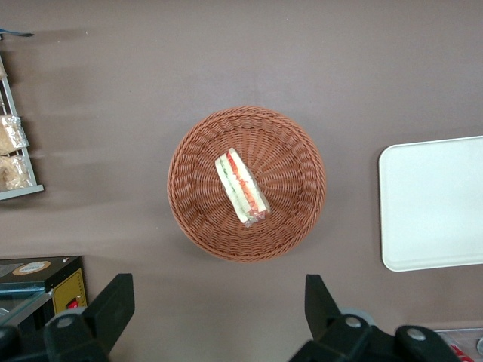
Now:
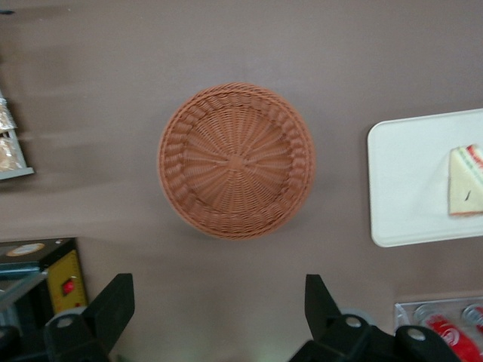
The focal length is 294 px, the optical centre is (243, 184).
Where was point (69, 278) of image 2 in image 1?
[74, 298]
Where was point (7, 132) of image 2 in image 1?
[20, 150]
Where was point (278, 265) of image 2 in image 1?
[286, 289]
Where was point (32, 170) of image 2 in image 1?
[42, 188]
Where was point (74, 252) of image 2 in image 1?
[80, 271]
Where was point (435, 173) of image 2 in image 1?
[446, 198]
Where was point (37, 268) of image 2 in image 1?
[42, 288]
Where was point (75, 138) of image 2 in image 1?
[86, 156]
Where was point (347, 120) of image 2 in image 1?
[357, 144]
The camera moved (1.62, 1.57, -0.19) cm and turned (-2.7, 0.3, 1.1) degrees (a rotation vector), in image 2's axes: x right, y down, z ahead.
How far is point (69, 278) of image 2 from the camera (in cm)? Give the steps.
Same point in image 1: (74, 298)
Lens distortion: small
Corrected for the turn = (74, 298) rotated by (2.7, -0.3, -1.1) degrees = (77, 286)
Shift in x = 77 - 69 = 8 px, too small to triangulate
Estimated depth: about 59.1 cm
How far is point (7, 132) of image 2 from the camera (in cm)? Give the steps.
Same point in image 1: (20, 150)
Lens distortion: small
Corrected for the turn = (20, 150) rotated by (2.7, -0.3, -1.1) degrees = (15, 140)
Shift in x = 15 - 7 = 8 px, too small to triangulate
Estimated depth: about 56.1 cm
